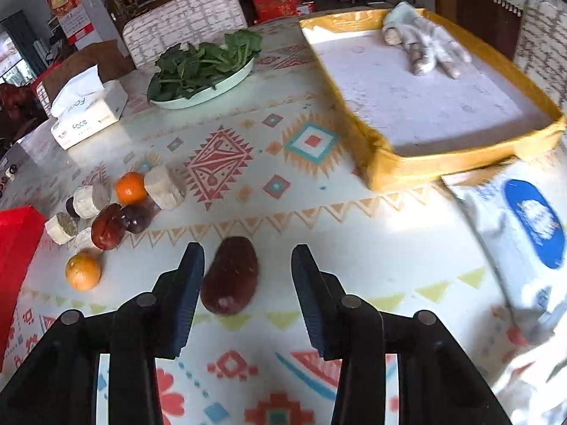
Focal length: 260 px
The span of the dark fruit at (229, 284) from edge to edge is 0.029 meters.
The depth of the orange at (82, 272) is 0.176 meters.
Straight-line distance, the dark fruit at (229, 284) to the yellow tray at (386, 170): 0.115 meters.
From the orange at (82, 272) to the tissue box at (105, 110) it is 0.296 meters.
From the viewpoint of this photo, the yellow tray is 0.145 meters away.
